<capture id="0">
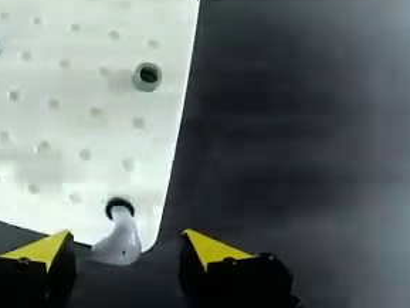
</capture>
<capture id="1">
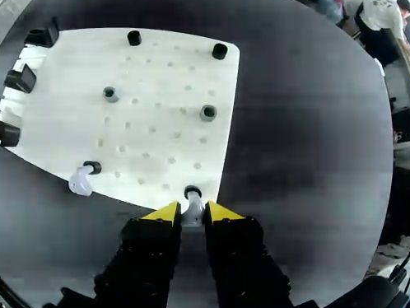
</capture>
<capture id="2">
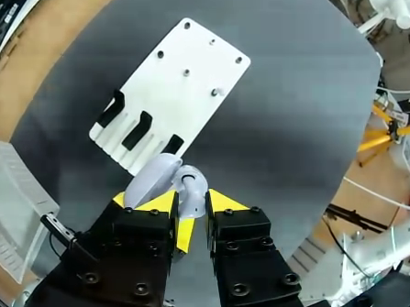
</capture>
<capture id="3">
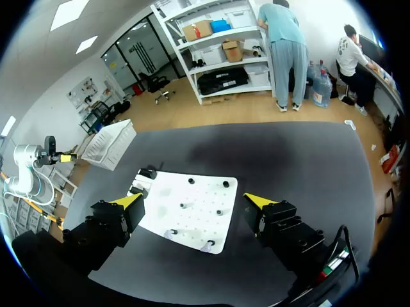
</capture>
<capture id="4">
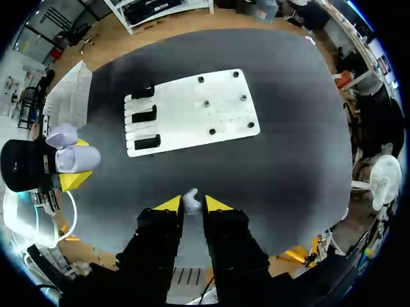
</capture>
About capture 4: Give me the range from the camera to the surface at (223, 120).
10.6 inches.
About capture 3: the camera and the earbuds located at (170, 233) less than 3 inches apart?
No.
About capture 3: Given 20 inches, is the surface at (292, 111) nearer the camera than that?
No.
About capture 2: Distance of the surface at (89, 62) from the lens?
12.1 inches.
